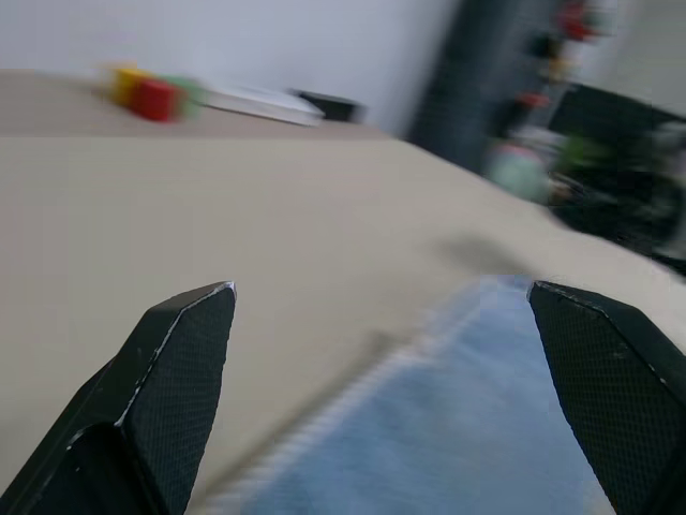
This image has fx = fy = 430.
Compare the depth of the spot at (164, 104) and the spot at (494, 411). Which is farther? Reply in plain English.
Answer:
Measured from the camera, the farther of the spot at (164, 104) and the spot at (494, 411) is the spot at (164, 104).
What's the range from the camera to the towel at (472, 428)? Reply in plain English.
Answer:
From the viewpoint of this photo, the towel at (472, 428) is 20.1 centimetres away.
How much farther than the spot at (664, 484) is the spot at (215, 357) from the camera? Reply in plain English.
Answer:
Along the depth axis, the spot at (215, 357) lies beyond the spot at (664, 484) by 2.7 centimetres.
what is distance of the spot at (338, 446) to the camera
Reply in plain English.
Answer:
The photo places the spot at (338, 446) at a depth of 16.9 centimetres.
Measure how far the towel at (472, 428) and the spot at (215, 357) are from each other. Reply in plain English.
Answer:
The actual distance between the towel at (472, 428) and the spot at (215, 357) is close to 15.5 centimetres.
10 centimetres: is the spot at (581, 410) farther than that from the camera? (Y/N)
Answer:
N
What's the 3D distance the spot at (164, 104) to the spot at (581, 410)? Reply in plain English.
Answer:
Taking depth into account, the spot at (164, 104) and the spot at (581, 410) are 50.9 centimetres apart.
